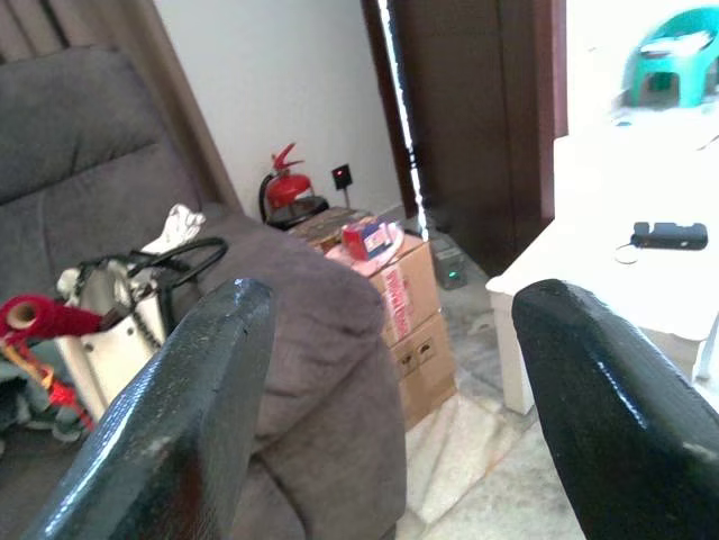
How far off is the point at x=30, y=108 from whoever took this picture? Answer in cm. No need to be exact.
85 cm

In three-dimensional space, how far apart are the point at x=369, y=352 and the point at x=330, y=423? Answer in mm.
114 mm

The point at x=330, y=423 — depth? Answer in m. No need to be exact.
0.64 m

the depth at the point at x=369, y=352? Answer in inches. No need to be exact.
25 in

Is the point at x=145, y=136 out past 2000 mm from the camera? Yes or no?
No

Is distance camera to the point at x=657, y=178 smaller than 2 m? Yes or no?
Yes

